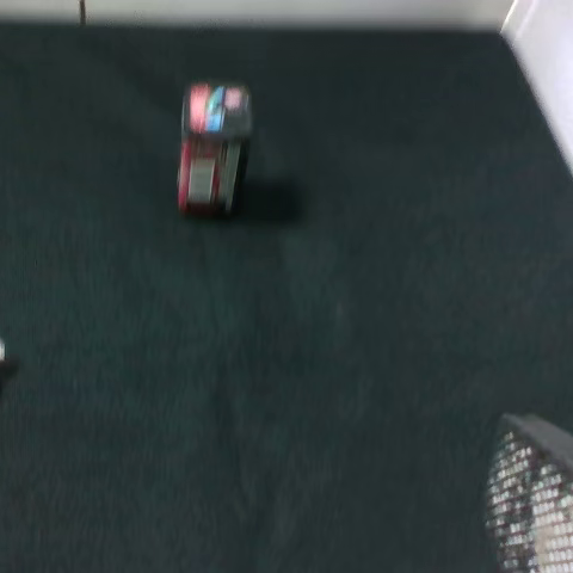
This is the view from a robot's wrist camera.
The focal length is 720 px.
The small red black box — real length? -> 3.3 inches.
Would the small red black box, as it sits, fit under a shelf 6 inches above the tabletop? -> Yes.
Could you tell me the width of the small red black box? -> 1.6 inches.
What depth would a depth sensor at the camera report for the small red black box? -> 16.9 inches.
